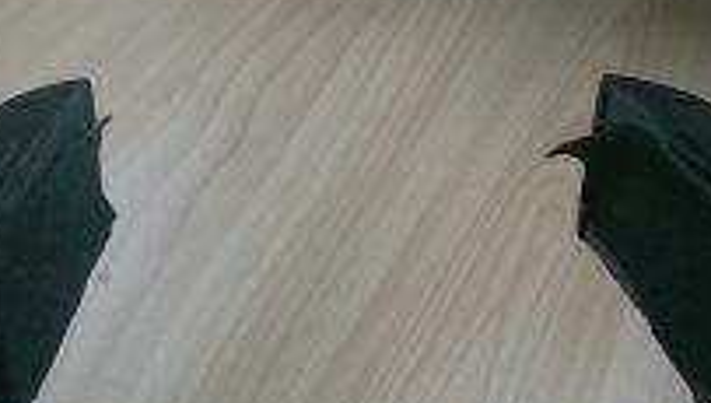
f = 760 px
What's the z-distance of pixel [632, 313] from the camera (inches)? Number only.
10.6
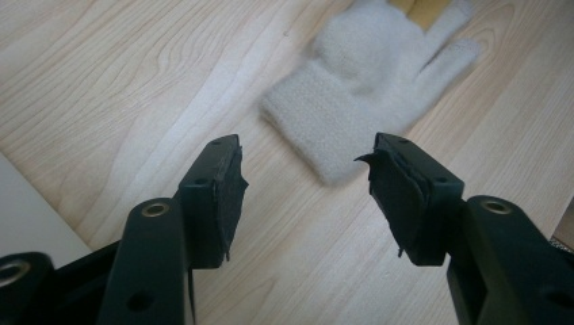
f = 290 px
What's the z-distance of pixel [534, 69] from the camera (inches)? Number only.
9.3
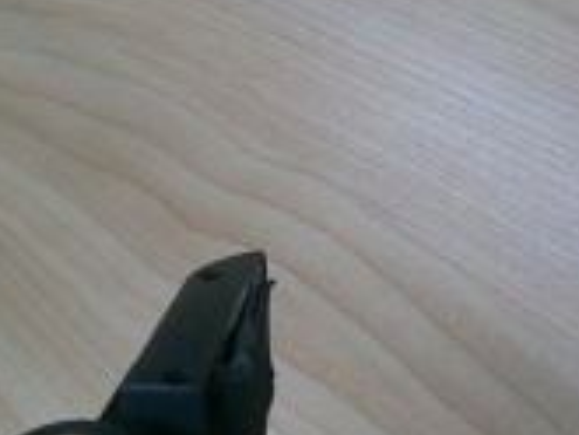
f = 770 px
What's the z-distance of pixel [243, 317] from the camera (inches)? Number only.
3.5
